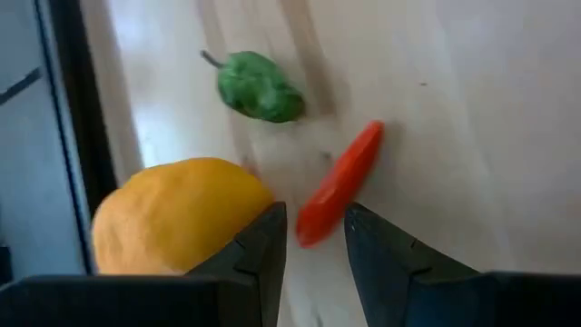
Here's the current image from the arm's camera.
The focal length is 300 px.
To reach the horizontal middle of the picture, the yellow lemon must slide right.
Measured against the yellow lemon, the slim red chilli falls to the right in the image.
